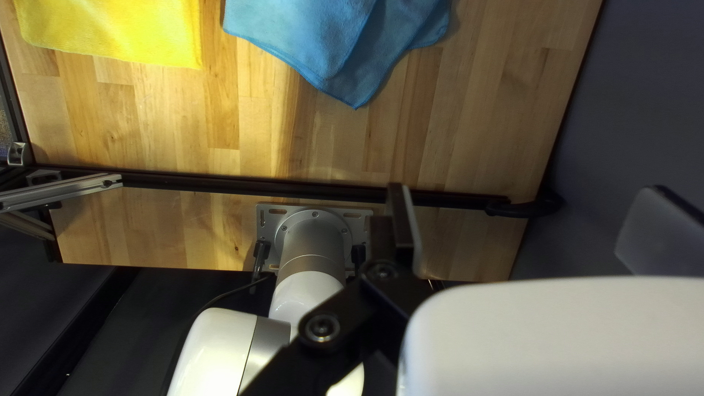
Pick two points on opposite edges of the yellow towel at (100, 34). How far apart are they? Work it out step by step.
Real size ≈ 21.2 cm
Opposite edges: (21, 34), (199, 34)
Apparent size = 199 - 21 = 178 px
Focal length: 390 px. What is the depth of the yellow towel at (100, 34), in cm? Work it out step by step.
Depth = focal length * real size / apparent size = 390 * 21.2 / 178 = 46.4 cm
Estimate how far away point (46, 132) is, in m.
0.539
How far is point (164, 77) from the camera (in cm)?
52.0
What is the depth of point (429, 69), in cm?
54.2
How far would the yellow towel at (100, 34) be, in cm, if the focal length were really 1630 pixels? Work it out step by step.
Depth = focal length * real size / apparent size = 1630 * 21.2 / 178 = 194.1 cm
